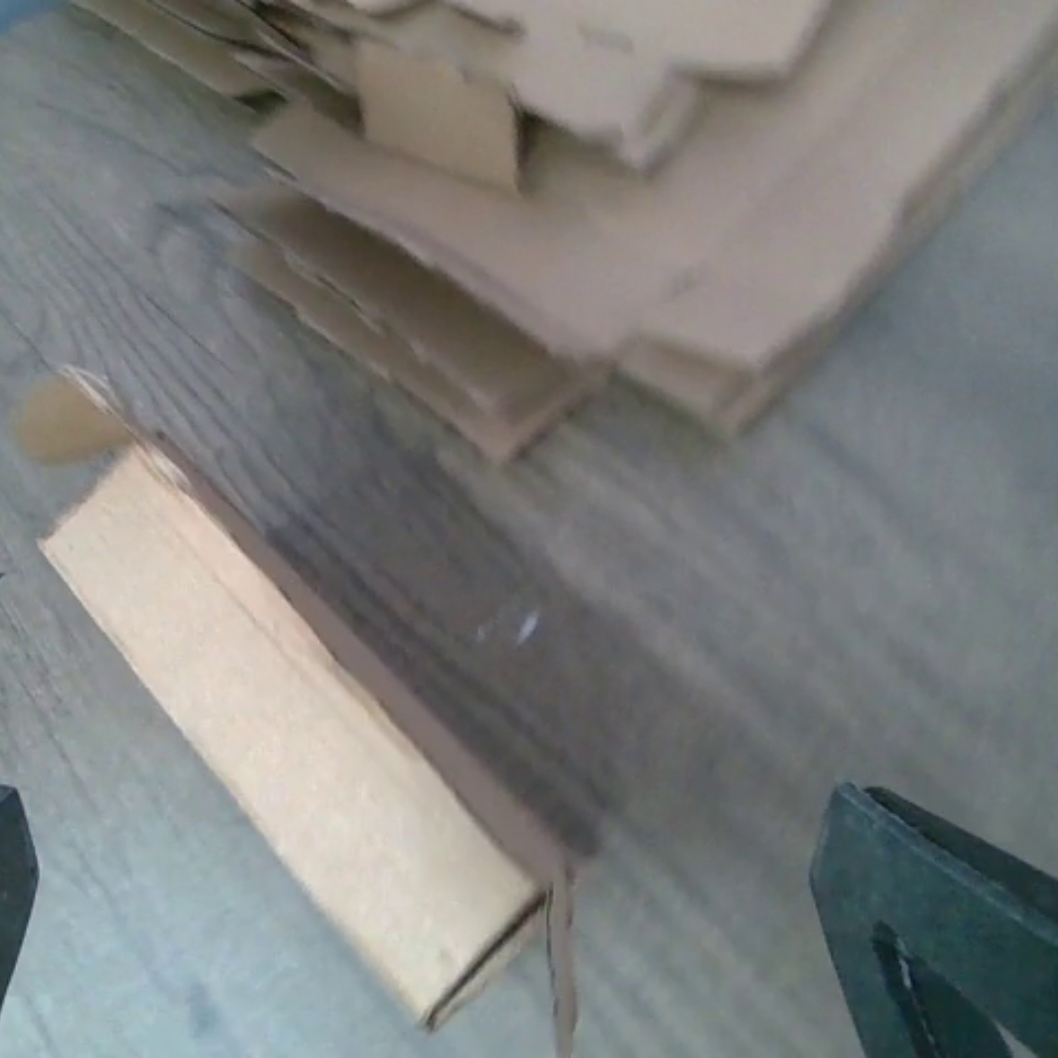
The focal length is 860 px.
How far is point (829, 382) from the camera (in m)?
0.355
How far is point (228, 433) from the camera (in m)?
0.384
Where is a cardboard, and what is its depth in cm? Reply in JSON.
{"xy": [406, 843], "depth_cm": 20.8}
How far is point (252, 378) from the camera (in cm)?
39.4
